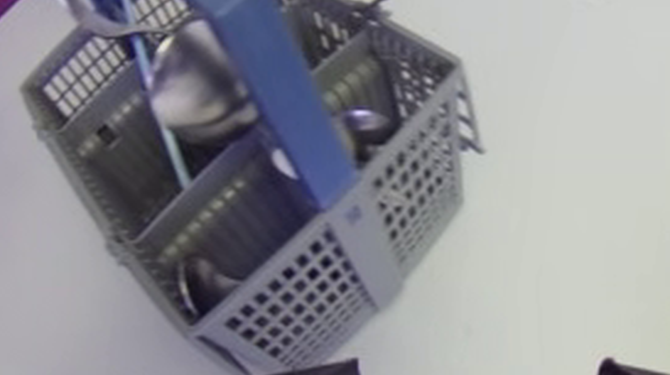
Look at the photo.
Q1. Tell me the distance between the camera and point 614,265.
1) 150 mm
2) 274 mm
A1. 2)

Q2. Depth-wise, how much farther is point 560,148 than point 452,356?
1) 46 mm
2) 31 mm
A2. 1)

Q3. Depth to point 553,236, please.
1) 65 mm
2) 138 mm
3) 293 mm
A3. 3)

Q4. Please estimate how far point 177,216 lies from point 335,11.
1) 120 mm
2) 262 mm
A4. 1)

